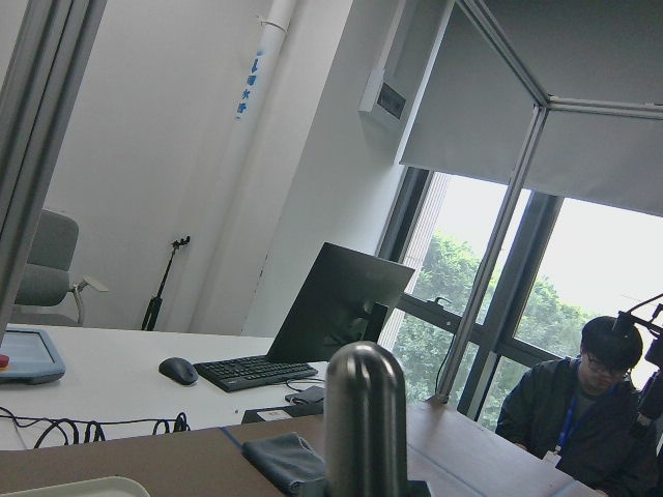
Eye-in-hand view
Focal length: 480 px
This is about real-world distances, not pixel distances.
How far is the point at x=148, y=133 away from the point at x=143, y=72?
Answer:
approximately 0.30 metres
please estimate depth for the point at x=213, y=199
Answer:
approximately 2.67 metres
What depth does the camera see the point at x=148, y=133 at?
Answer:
approximately 2.56 metres
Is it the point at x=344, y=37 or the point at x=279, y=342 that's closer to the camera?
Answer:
the point at x=279, y=342
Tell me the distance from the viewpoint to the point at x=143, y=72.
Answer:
approximately 2.46 metres
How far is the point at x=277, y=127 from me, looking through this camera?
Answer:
approximately 2.58 metres
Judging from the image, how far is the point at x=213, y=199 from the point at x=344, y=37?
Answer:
approximately 1.09 metres
